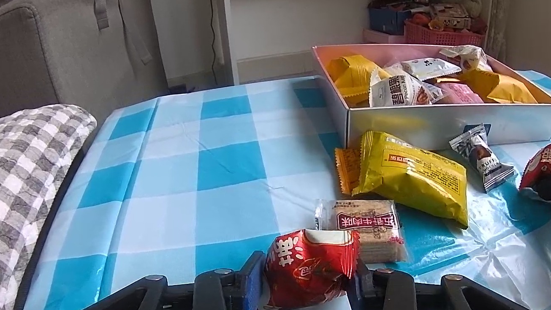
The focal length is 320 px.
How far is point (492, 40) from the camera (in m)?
0.992
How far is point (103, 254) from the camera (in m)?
0.176
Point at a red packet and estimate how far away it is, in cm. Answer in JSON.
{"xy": [309, 267], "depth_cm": 11.7}
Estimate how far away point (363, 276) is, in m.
0.106
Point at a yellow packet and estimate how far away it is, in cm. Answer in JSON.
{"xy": [427, 181], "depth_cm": 19.5}
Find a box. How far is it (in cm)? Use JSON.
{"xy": [429, 126], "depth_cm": 24.9}
